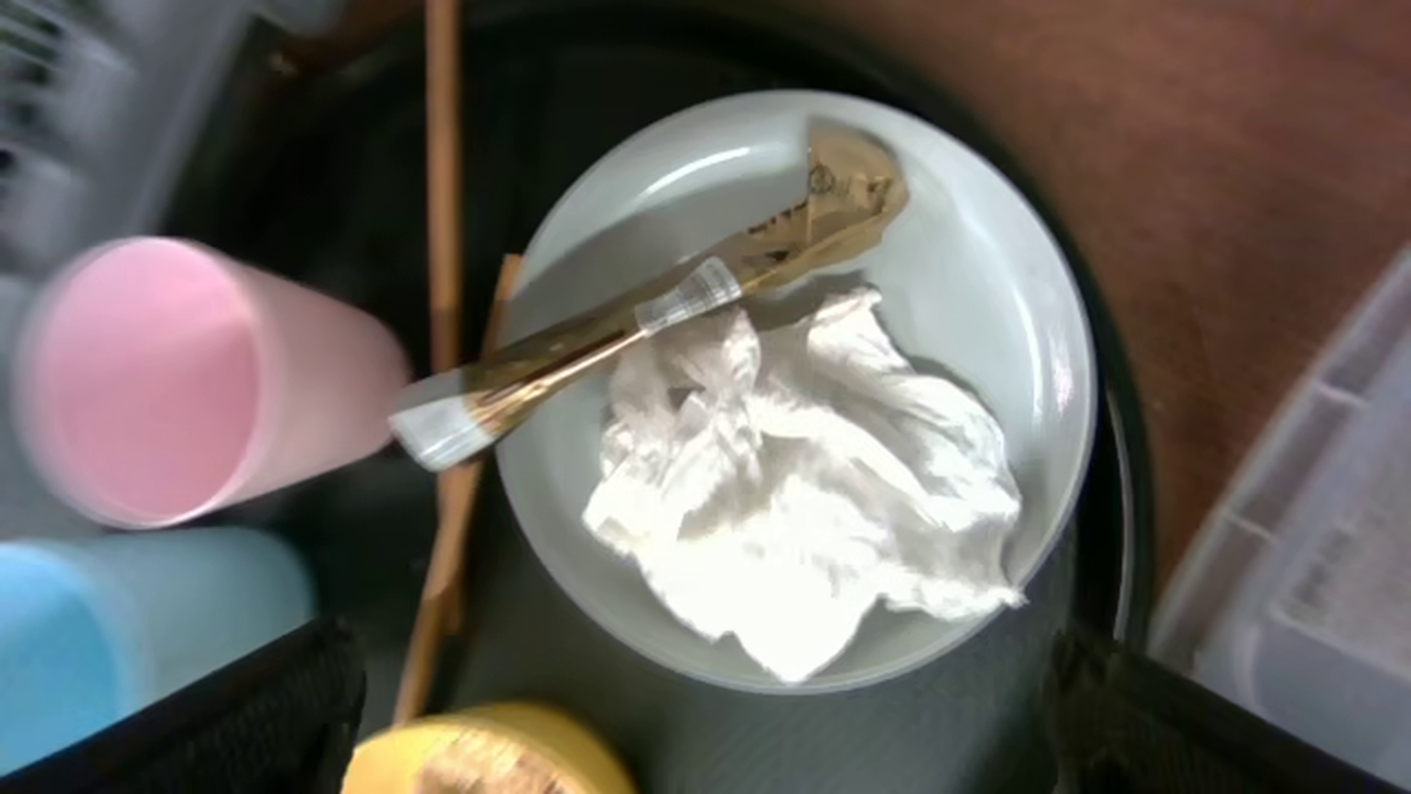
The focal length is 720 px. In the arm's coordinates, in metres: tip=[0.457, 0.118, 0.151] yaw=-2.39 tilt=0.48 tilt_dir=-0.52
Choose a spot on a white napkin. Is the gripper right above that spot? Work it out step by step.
White napkin: pixel (805, 497)
Where the gripper would land: (752, 540)
Offset right in the image ≈ 0.013 m
Offset up in the image ≈ 0.011 m
Image right, in the arm's axes = (cos(yaw), sin(yaw)) = (cos(-2.39), sin(-2.39)) = (-0.731, -0.683)
Image up, in the arm's axes = (-sin(yaw), cos(yaw)) = (0.683, -0.731)
Move = offset right × image right + offset up × image up = 0.013 × (-0.731, -0.683) + 0.011 × (0.683, -0.731) = (-0.002, -0.017) m
Goal = tip + move = (0.457, 0.118) + (-0.002, -0.017) = (0.455, 0.101) m
Length of the move = √((-0.002)² + (-0.017)²) = 0.017 m
Lined up (within 0.02 m)? 0.017 < 0.02, so yes
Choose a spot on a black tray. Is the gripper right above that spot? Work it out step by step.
Black tray: pixel (305, 186)
Where the gripper would land: (752, 540)
Offset right in the image ≈ -0.174 m
Offset up in the image ≈ 0.118 m
Image right, in the arm's axes = (cos(yaw), sin(yaw)) = (cos(-2.39), sin(-2.39)) = (-0.731, -0.683)
Image up, in the arm's axes = (-sin(yaw), cos(yaw)) = (0.683, -0.731)
Move = offset right × image right + offset up × image up = -0.174 × (-0.731, -0.683) + 0.118 × (0.683, -0.731) = (0.208, 0.033) m
Goal = tip + move = (0.457, 0.118) + (0.208, 0.033) = (0.665, 0.151) m
Length of the move = √(0.208² + 0.033²) = 0.211 m
Lined up (within 0.02 m)? 0.211 ≥ 0.02, so no
